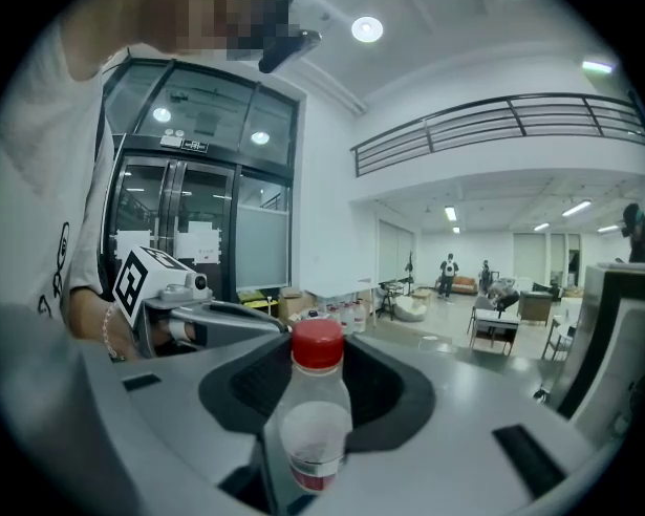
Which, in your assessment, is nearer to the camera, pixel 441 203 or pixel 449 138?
pixel 449 138

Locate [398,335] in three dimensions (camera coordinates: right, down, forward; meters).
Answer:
(1.324, 1.354, 2.455)

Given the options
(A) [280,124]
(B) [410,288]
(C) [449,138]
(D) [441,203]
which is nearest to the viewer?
(C) [449,138]

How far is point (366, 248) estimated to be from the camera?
12.280 feet

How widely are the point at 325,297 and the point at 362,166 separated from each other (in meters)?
2.853

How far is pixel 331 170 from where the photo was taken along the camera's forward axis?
2875 millimetres

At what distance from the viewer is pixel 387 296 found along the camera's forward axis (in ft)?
12.975

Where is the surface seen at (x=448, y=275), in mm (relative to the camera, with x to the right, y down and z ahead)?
(5265, 734, 5560)

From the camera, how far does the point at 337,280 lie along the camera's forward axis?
121.00 inches

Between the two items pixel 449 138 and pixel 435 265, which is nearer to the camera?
pixel 449 138

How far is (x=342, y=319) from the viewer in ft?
7.748

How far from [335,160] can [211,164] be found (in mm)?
2285

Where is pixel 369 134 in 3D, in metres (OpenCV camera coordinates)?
(1.081, -2.806, 2.958)

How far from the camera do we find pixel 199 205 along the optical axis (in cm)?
171.5

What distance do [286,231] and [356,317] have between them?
186.6 centimetres

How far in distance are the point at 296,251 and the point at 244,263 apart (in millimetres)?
824

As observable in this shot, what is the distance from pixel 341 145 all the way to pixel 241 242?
2.933 m

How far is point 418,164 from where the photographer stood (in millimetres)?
2088

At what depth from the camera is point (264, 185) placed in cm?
241.5

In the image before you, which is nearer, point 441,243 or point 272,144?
point 272,144

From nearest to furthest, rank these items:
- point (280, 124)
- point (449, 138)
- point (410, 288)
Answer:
point (449, 138) < point (280, 124) < point (410, 288)

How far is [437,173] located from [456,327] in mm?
3222

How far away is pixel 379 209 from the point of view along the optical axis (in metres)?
4.104
